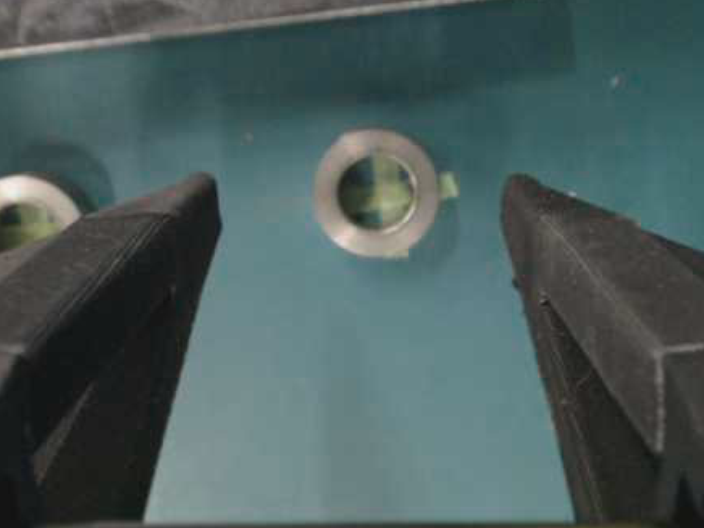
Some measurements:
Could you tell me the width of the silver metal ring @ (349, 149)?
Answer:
1.0in
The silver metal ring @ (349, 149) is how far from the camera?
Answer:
8.2in
